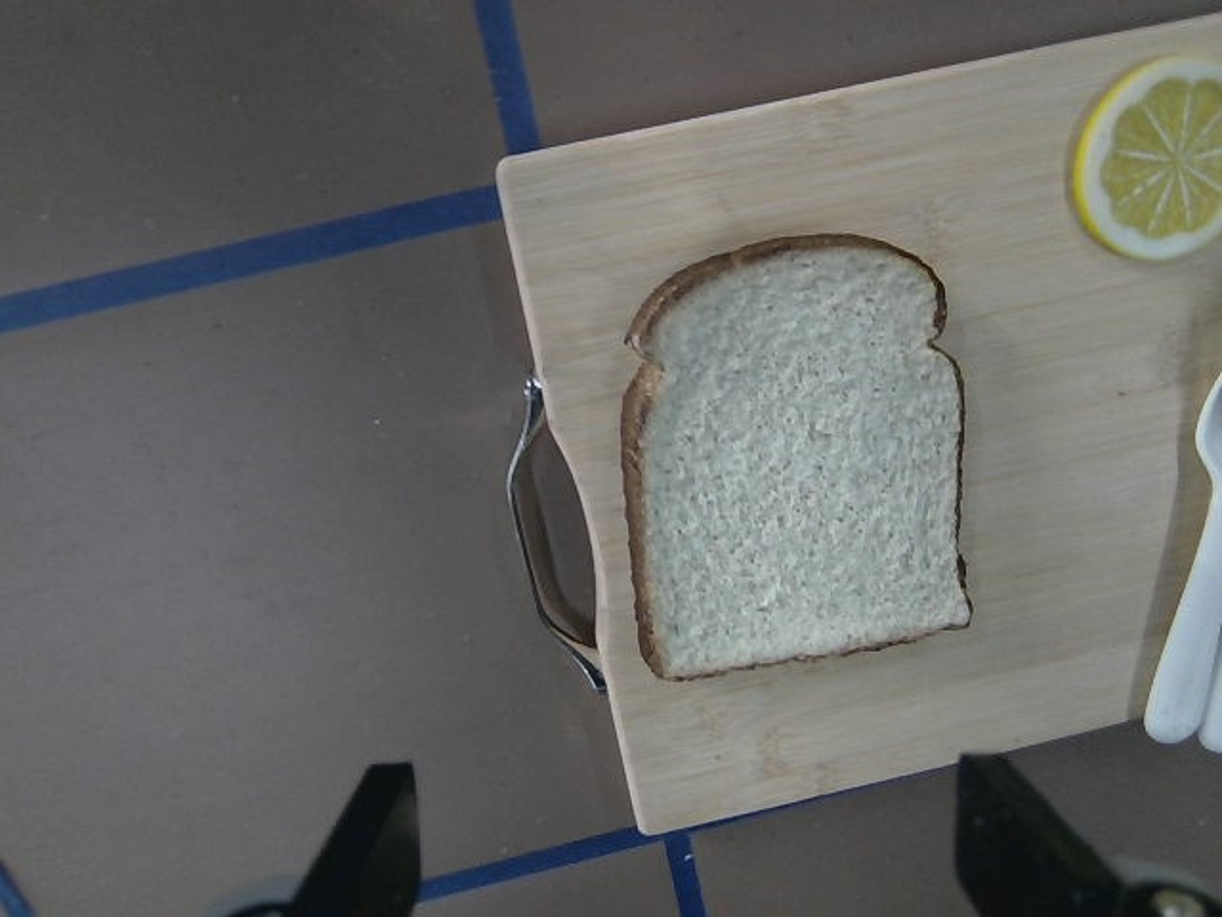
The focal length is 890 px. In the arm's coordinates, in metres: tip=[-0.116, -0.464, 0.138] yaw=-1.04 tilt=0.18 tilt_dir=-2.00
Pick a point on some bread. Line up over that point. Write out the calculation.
Bread: pixel (791, 434)
Spot straight below the gripper: (608, 535)
Gap right in the image ≈ 0.055 m
Gap up in the image ≈ 0.034 m
Image right, in the arm's axes = (cos(yaw), sin(yaw)) = (cos(-1.04), sin(-1.04)) = (0.506, -0.862)
Image up, in the arm's axes = (-sin(yaw), cos(yaw)) = (0.862, 0.506)
Move = gap right * image right + gap up * image up = 0.055 * (0.506, -0.862) + 0.034 * (0.862, 0.506) = (0.057, -0.030) m
Target = tip + move = (-0.116, -0.464) + (0.057, -0.030) = (-0.059, -0.494) m
Distance to move = sqrt(0.057^2 + (-0.030)^2) = 0.064 m
Lined up before the move (within 0.02 m)? 0.064 >= 0.02, so no
